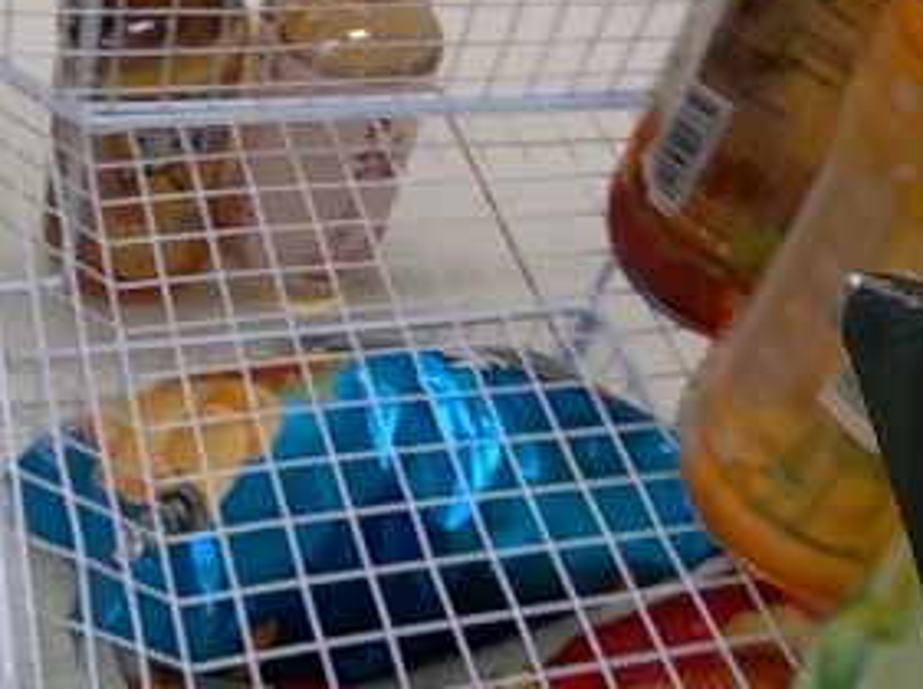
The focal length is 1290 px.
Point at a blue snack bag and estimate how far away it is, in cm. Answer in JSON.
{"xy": [353, 510], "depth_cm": 30.0}
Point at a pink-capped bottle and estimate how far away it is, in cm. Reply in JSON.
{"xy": [353, 27], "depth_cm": 39.5}
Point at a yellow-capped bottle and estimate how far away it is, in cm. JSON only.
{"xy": [169, 214], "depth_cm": 41.7}
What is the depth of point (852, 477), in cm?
21.7
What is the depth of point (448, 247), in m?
0.497
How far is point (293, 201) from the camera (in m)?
0.421
